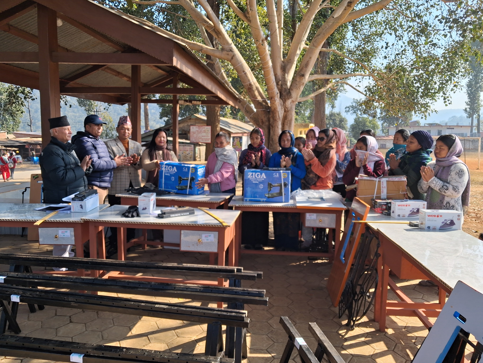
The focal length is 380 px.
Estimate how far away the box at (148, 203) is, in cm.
339.5
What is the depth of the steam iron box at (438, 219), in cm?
296.0
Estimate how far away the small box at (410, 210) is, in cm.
343.0
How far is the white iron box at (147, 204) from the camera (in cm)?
339.5
